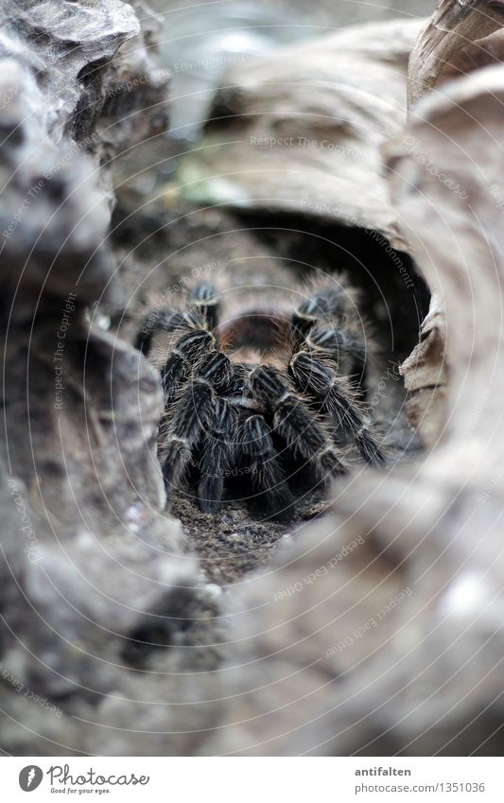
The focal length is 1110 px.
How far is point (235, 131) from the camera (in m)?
0.463
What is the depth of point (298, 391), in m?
0.405
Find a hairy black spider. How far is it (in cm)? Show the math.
Pixel: (262, 394)
Edges: (160, 436), (366, 349)
Size in pixels = sqrt((366 - 160)**2 + (436 - 349)**2) = 224 px
Physical size ~ 8.0 cm
Distance from the camera = focal length * physical size / size in pixels = 1110 * 8.0 / 224 = 39.6 cm
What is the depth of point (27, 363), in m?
0.319
